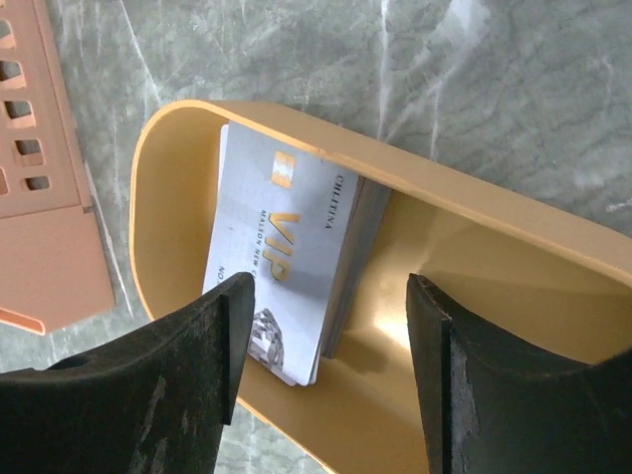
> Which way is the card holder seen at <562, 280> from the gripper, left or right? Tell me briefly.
Relative to the gripper, the card holder seen at <562, 280> is on the right.
